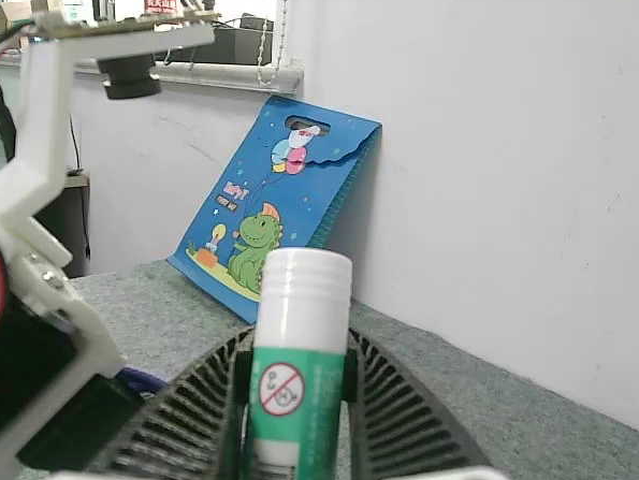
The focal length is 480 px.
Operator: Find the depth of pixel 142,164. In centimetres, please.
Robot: 98.7 centimetres
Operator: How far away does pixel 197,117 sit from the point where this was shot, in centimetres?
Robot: 82.2 centimetres
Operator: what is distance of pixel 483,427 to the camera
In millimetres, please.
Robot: 383 millimetres
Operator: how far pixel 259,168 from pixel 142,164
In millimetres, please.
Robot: 481 millimetres
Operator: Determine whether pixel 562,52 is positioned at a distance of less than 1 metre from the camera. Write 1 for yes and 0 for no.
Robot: 1
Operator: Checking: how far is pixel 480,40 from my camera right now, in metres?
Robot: 0.462 metres
